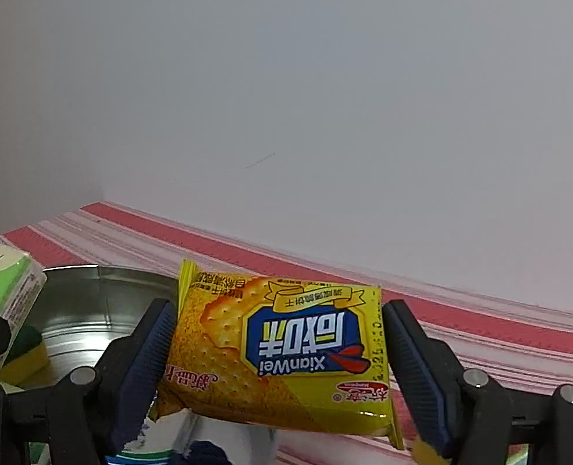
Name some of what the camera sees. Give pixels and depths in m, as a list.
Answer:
- yellow cracker packet (278, 362): 0.104 m

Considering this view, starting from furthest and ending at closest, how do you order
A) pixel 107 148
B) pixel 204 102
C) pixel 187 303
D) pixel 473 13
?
pixel 107 148 > pixel 204 102 > pixel 473 13 > pixel 187 303

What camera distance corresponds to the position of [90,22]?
0.569 meters

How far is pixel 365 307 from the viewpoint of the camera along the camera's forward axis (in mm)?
114

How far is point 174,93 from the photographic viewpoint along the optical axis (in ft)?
1.789

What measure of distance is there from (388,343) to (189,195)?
537 mm

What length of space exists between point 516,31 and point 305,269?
44.6 cm

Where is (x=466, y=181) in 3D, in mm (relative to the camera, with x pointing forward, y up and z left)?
(424, 63, -237)

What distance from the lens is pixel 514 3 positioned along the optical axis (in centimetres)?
31.9

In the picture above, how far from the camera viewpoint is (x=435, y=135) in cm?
42.2

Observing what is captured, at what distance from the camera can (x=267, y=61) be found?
1.554ft

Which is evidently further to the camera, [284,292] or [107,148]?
[107,148]

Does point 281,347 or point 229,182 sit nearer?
point 281,347

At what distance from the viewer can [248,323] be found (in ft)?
0.372

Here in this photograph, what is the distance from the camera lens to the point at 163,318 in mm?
107

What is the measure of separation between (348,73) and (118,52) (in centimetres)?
43.9

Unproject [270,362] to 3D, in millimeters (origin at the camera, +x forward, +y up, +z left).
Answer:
(104, -40, 5)

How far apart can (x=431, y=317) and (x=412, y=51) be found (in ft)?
1.111
